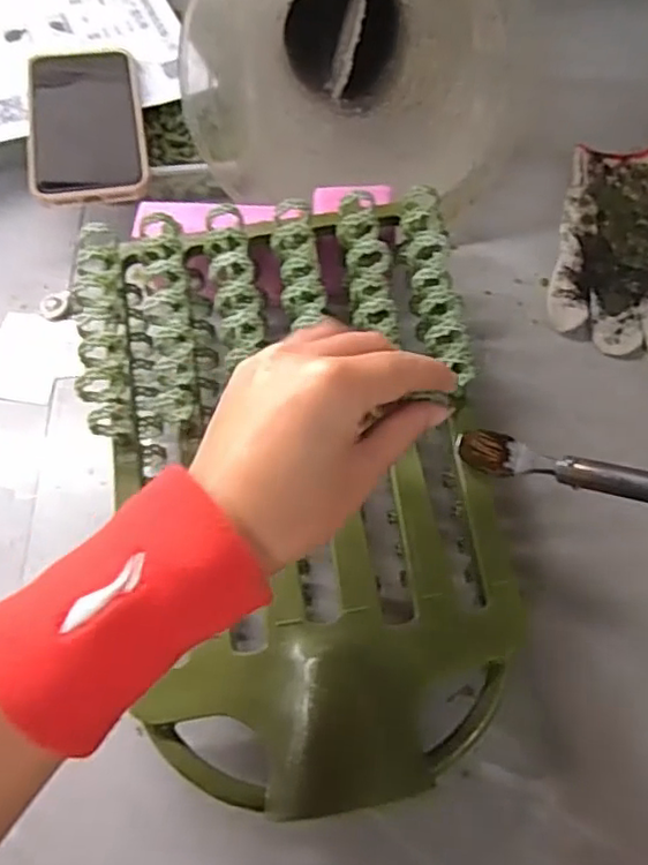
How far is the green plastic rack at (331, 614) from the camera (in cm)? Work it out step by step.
Edge pixels: (227, 203), (335, 815)
Physical size across the view ≈ 32.8 cm
Size in pixels = √((335 − 227)² + (815 − 203)²) = 621 px
Focal length ≈ 700 px
Depth = focal length × physical size ÷ size in pixels = 700 × 32.8 ÷ 621 = 37.0 cm
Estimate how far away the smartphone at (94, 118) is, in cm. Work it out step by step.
Edge pixels: (87, 52), (87, 202)
Physical size across the view ≈ 11.0 cm
Size in pixels = 202 − 52 = 150 px
Depth = focal length × physical size ÷ size in pixels = 700 × 11.0 ÷ 150 = 51.3 cm
